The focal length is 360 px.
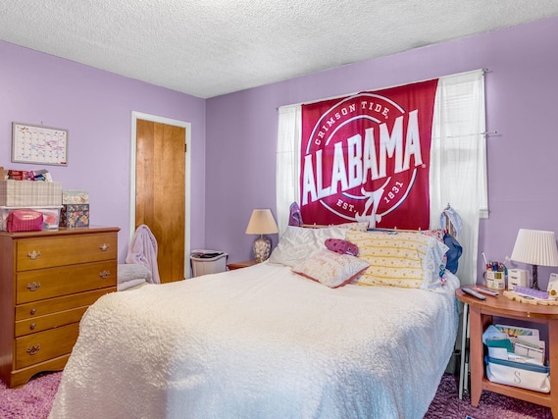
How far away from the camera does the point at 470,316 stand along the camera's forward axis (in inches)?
89.1

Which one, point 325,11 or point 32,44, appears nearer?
point 325,11

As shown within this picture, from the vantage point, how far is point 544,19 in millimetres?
2457

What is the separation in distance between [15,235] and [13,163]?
76 centimetres

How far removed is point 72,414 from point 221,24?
8.29 feet

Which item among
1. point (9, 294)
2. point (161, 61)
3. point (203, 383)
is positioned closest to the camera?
point (203, 383)

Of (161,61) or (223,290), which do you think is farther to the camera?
(161,61)

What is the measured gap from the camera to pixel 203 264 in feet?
12.8

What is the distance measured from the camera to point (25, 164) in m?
2.86

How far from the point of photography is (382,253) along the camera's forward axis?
8.26 feet

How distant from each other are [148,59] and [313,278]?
2.34 metres

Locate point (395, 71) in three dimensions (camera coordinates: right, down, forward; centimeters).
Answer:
(99, -117, 305)

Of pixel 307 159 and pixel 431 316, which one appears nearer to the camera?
pixel 431 316

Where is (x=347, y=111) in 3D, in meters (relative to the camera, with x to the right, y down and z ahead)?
(0.62, -0.89, 3.26)

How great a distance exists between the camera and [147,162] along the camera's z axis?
12.4 ft

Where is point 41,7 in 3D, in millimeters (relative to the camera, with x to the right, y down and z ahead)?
(-1512, -1287, 2253)

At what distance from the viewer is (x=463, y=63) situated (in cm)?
275

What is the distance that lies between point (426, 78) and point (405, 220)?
1149mm

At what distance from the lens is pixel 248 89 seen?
399cm

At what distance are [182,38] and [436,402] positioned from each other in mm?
3055

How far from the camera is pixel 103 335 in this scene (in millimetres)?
1817

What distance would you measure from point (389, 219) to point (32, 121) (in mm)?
3064

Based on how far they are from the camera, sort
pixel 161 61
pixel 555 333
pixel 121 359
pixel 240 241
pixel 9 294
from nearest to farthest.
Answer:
pixel 121 359 < pixel 555 333 < pixel 9 294 < pixel 161 61 < pixel 240 241
